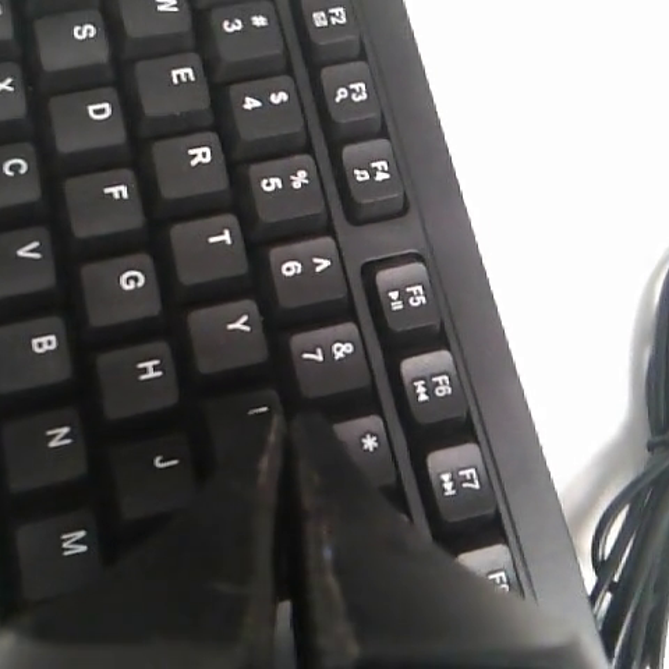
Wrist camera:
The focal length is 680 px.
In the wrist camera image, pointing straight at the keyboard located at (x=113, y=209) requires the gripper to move up.
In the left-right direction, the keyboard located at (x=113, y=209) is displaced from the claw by 1.4 inches left.
